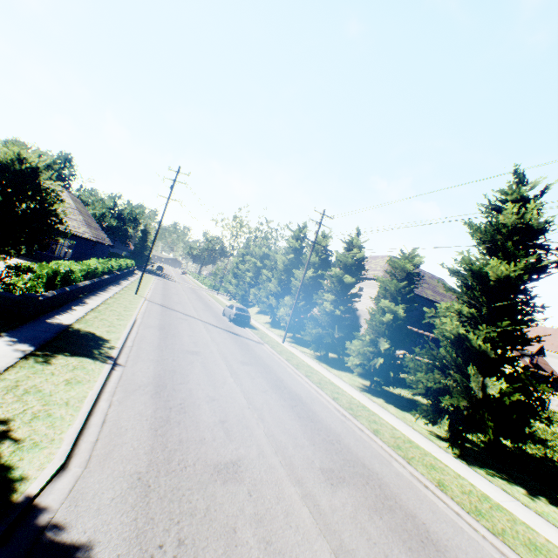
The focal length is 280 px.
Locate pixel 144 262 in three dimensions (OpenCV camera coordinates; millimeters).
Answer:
(-31262, -3743, 64750)

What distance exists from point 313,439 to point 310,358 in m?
12.2

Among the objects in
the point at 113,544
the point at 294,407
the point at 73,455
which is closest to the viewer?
the point at 113,544

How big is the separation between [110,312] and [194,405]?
1012 centimetres

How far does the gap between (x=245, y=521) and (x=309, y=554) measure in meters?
1.13

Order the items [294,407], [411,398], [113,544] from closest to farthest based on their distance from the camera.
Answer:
[113,544], [294,407], [411,398]

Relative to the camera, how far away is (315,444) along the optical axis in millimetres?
8180

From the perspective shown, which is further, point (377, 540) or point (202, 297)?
point (202, 297)

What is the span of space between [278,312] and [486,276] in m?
17.7

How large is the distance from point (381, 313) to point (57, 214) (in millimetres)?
16839

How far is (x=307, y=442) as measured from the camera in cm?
813

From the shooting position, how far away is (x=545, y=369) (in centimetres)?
4138

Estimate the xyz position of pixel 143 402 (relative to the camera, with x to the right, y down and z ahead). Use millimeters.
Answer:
(-3648, 3320, 7508)

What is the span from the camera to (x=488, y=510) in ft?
24.2

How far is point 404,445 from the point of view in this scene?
9.94 m

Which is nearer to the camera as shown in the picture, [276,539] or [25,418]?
[276,539]

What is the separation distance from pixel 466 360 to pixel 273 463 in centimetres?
1009

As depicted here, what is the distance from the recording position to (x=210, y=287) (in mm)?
68750

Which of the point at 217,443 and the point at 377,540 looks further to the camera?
the point at 217,443

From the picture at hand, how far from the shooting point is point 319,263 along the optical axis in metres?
26.1

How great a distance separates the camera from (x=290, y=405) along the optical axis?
1052 cm

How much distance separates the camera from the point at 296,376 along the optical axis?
14922mm

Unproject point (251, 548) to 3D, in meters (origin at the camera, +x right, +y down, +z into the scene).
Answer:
(-0.42, 4.13, 4.27)
